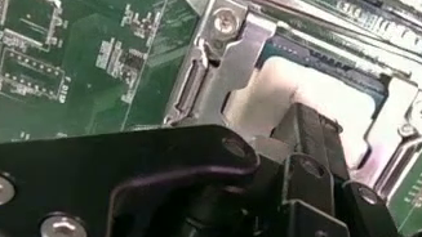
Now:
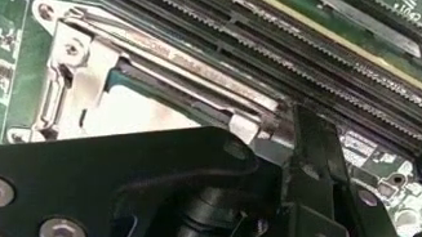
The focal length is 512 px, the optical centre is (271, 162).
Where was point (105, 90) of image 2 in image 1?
[256, 66]
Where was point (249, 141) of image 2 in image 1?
[408, 103]
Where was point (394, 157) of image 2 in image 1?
out of view
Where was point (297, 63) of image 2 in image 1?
out of view
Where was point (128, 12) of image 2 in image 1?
out of view
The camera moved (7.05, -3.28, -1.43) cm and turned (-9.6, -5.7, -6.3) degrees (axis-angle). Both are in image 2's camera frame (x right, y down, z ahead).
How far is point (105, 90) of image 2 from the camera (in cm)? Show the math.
Same point in image 1: (256, 66)
Lens distortion: small
Without the rotation = (256, 66) rotated by (9.6, 5.7, 6.3) degrees = (324, -25)
Disparity in x = 324 - 105 = 219 px
Pixels from centre = 324 - 271 = 53 px
Depth = (focal length × move right - pixels from centre × move ahead) / disparity = (512 × 7.05 - 53 × (-1.43)) / 219 = (3609.6 - (-75.79)) / 219 = 3685.39 / 219 = 16.8 cm
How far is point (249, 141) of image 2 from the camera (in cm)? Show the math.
Same point in image 1: (408, 103)
Lens distortion: small
Without the rotation = (408, 103) rotated by (9.6, 5.7, 6.3) degrees = (481, 30)
Disparity in x = 481 - 249 = 232 px
Pixels from centre = 481 - 271 = 210 px
Depth = (focal length × move right - pixels from centre × move ahead) / disparity = (512 × 7.05 - 210 × (-1.43)) / 232 = (3609.6 - (-300.3)) / 232 = 3909.9 / 232 = 16.9 cm
